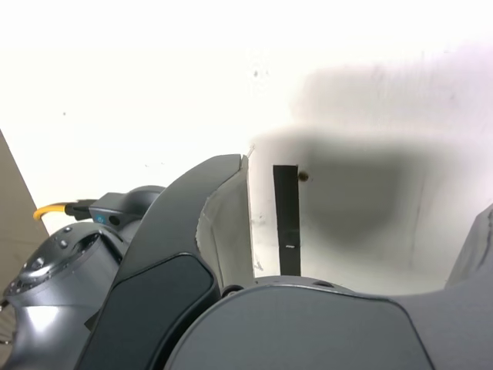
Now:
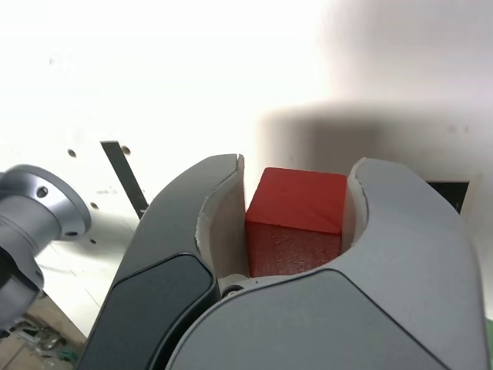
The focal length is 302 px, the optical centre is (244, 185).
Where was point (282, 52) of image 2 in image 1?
out of view
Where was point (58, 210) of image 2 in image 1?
hidden
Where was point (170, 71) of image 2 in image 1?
[405, 94]
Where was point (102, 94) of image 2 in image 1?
[303, 113]
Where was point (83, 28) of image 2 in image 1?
[316, 42]
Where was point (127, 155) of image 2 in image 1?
[301, 181]
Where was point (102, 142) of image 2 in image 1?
[274, 166]
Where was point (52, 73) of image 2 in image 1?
[249, 86]
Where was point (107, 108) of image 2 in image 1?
[302, 128]
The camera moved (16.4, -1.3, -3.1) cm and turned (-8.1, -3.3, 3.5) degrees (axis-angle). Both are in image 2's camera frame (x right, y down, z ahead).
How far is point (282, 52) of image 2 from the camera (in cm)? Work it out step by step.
Same point in image 1: out of view, so can't triangulate
Depth ~ 18.4 cm
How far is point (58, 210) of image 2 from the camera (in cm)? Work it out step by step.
Same point in image 1: hidden, so can't triangulate
Depth ~ 31.7 cm
